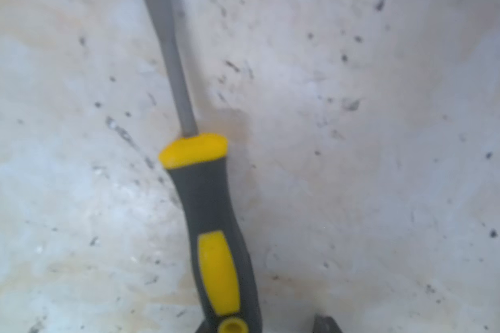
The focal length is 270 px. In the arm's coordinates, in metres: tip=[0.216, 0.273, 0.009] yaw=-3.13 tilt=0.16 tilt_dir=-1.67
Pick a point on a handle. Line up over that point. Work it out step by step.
Handle: pixel (193, 158)
Going straight down, the gripper lands at: (271, 318)
Gap right in the picture ~ -0.019 m
Gap up in the picture ~ 0.058 m
Picture right, in the arm's axes = (cos(yaw), sin(yaw)) = (cos(-3.13), sin(-3.13)) = (-1.000, -0.012)
Picture up, in the arm's axes = (-sin(yaw), cos(yaw)) = (0.012, -1.000)
Move = gap right * picture right + gap up * picture up = -0.019 * (-1.000, -0.012) + 0.058 * (0.012, -1.000) = (0.020, -0.058) m
New position = tip + move = (0.216, 0.273) + (0.020, -0.058) = (0.236, 0.215) m
Distance to move = sqrt(0.020**2 + (-0.058)**2) = 0.061 m
Lined up before moving (within 0.02 m)? 0.061 >= 0.02, so no
